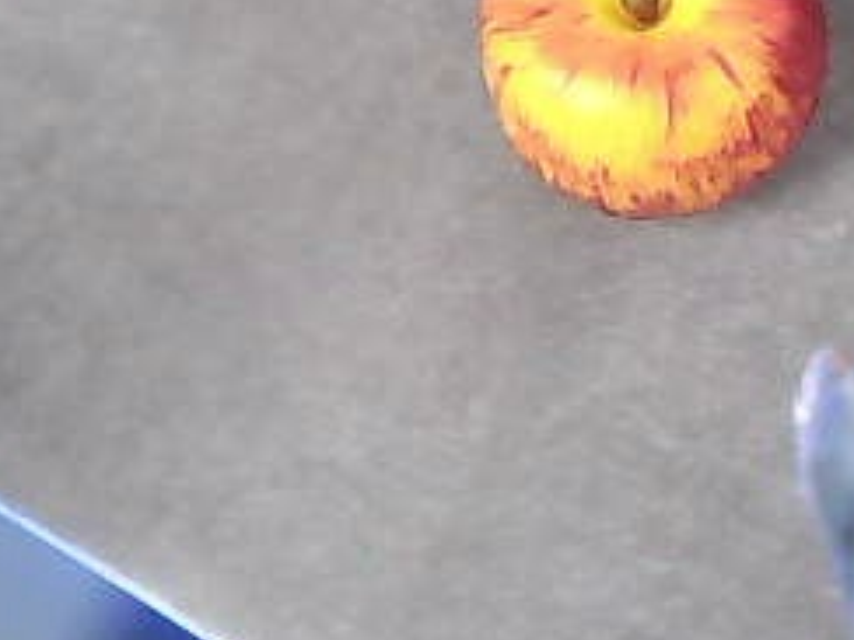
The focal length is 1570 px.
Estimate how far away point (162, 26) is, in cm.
42.5
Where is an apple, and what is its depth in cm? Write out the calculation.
Location: (652, 26)
Edge pixels: (481, 34), (824, 34)
Size in the image = 824 - 481 = 343 px
Real size ≈ 6.5 cm
Depth = focal length × real size / size in the image = 1570 × 6.5 / 343 = 29.8 cm
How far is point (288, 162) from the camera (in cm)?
39.3
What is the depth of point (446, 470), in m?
0.35
